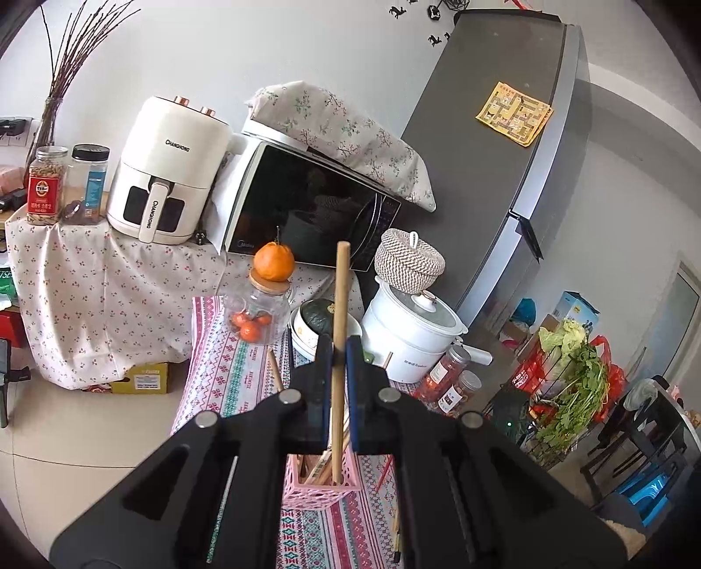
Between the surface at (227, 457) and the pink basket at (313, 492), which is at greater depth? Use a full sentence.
Between the pink basket at (313, 492) and the surface at (227, 457), the one that lies farther from the camera is the pink basket at (313, 492).
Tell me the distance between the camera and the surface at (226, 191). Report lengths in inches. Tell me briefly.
The camera depth at the surface at (226, 191) is 20.6 in.
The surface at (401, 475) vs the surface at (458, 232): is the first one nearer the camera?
Yes.
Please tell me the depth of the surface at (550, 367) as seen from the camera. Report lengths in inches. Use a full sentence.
The range from the camera to the surface at (550, 367) is 18.7 in.
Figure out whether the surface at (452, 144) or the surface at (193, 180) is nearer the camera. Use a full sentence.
Looking at the surface at (193, 180) and the surface at (452, 144), what sits nearer the lens is the surface at (193, 180).
